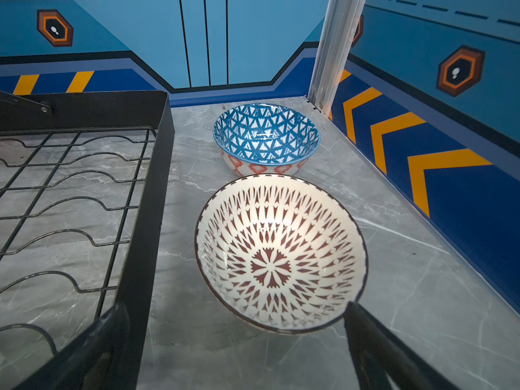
(1) Estimate depth: the dish rack at [57, 197]. Tell me briefly.
Solution: It's about 9.5 in away.
(2) Estimate depth: the white lattice bowl at [280, 249]. Tell me briefly.
Solution: It's about 7.6 in away.
(3) Tell me whether the white lattice bowl at [280, 249] sits left of the fingers. (Y/N)
Solution: N
